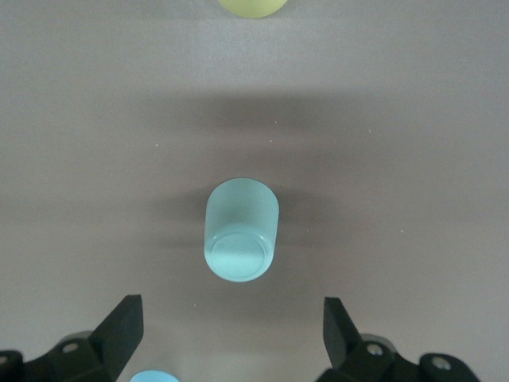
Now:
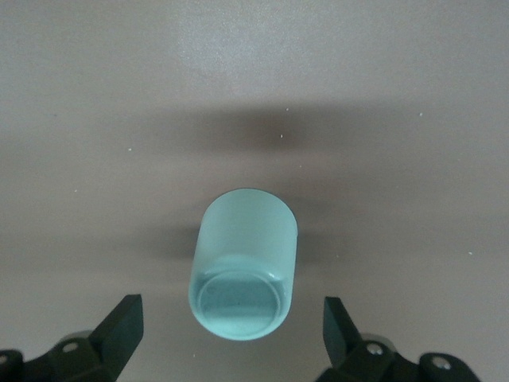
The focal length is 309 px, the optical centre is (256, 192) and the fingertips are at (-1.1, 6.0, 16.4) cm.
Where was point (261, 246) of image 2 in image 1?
[254, 219]
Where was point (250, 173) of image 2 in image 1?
[246, 165]
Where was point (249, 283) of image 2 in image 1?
[246, 242]
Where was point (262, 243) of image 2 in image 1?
[254, 217]
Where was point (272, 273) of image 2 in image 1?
[261, 236]
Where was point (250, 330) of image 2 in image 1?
[245, 273]
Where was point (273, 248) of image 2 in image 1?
[262, 221]
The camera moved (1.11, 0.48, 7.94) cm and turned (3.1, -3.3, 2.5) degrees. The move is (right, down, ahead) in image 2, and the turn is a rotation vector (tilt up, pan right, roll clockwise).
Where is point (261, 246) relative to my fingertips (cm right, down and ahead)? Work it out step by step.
Same point in image 1: (254, 219)
Lens distortion: small
Corrected for the turn = (254, 219) rotated by (-3.1, 3.3, -2.5) degrees = (273, 236)
Parallax in x = 273 - 261 = 12 px
Pixels from centre = 273 - 256 = 17 px
Depth = (focal length × move right - pixels from centre × move ahead) / parallax = (309 × 1.11 - 17 × 7.94) / 12 = (342.99 - 134.98) / 12 = 208.01 / 12 = 17.3 cm
Right of the camera = (x - centre x) × depth / focal length = (261 - 256) × 17.3 / 309 = 0.3 cm
Down from the camera = (y - centre y) × depth / focal length = (246 - 192) × 17.3 / 309 = 3.0 cm
From the fingertips = (right, down, depth) - fingertips = (0.3, 3.0, 17.3) - (-1.1, 6.0, 16.4) = (1.4, -3.0, 0.9) cm
Between the fingers? no
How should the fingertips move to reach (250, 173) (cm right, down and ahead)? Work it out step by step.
Same point in image 1: (246, 165)
Lens distortion: small
Corrected for the turn = (246, 165) rotated by (-3.1, 3.3, -2.5) degrees = (263, 182)
Parallax in x = 263 - 250 = 13 px
Pixels from centre = 263 - 256 = 7 px
Depth = (focal length × move right - pixels from centre × move ahead) / parallax = (309 × 1.11 - 7 × 7.94) / 13 = (342.99 - 55.58) / 13 = 287.41 / 13 = 22.1 cm
Right of the camera = (x - centre x) × depth / focal length = (250 - 256) × 22.1 / 309 = -0.4 cm
Down from the camera = (y - centre y) × depth / focal length = (173 - 192) × 22.1 / 309 = -1.4 cm
From the fingertips = (right, down, depth) - fingertips = (-0.4, -1.4, 22.1) - (-1.1, 6.0, 16.4) = (0.7, -7.4, 5.7) cm
Between the fingers? no
